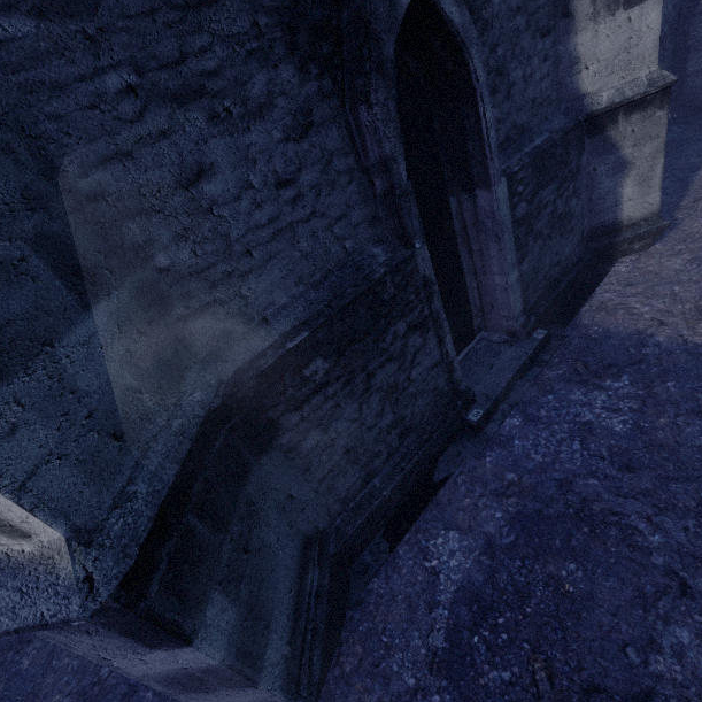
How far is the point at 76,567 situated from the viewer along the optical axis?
1566mm

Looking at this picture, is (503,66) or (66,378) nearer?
(66,378)

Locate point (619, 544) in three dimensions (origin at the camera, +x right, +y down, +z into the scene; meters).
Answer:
(2.26, 1.62, 3.16)

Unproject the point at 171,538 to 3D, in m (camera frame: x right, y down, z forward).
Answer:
(-0.96, 1.00, 1.97)

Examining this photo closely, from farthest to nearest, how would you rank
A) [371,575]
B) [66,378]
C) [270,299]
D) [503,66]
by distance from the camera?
[503,66], [371,575], [270,299], [66,378]

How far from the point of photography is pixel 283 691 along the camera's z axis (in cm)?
260

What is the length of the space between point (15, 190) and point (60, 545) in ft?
5.42

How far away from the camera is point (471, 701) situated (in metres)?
2.73

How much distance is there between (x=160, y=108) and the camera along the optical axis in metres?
2.18

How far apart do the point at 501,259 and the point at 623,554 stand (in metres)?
3.27

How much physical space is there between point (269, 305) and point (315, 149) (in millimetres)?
1285

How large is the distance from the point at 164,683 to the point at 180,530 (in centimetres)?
112

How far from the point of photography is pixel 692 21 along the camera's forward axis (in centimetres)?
916

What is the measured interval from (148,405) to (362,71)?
2853 mm

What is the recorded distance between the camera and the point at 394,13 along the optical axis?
2.81m

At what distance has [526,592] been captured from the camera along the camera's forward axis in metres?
3.12

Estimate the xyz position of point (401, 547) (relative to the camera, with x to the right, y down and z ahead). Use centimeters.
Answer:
(51, 199, 377)

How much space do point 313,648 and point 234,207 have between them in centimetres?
344

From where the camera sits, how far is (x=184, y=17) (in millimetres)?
2152

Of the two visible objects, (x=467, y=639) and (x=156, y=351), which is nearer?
(x=156, y=351)

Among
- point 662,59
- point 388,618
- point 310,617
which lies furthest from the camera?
point 662,59

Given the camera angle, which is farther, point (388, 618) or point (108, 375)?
point (388, 618)

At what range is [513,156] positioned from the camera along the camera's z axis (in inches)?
177
